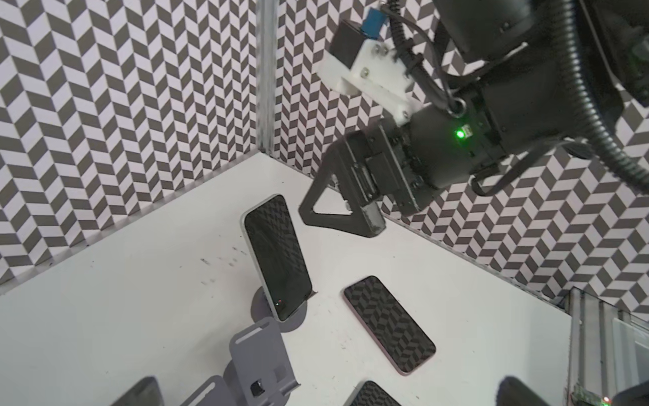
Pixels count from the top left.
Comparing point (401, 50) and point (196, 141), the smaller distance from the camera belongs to point (401, 50).
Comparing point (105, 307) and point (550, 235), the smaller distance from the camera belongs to point (105, 307).
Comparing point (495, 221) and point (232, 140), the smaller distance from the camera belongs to point (495, 221).
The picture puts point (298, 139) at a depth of 822 mm.
